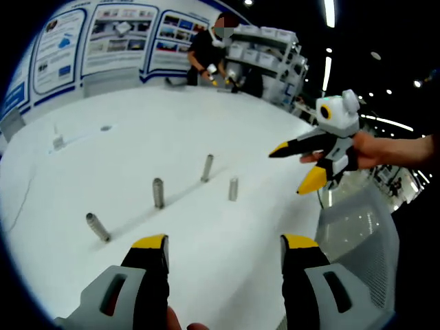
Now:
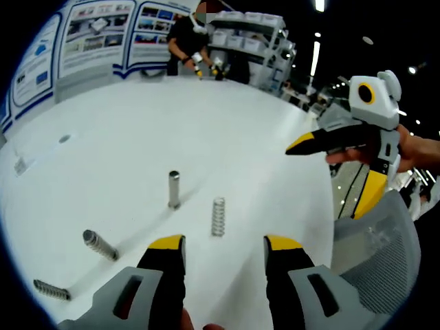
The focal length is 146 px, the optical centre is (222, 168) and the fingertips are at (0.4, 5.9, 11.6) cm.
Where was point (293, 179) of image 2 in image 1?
[292, 177]
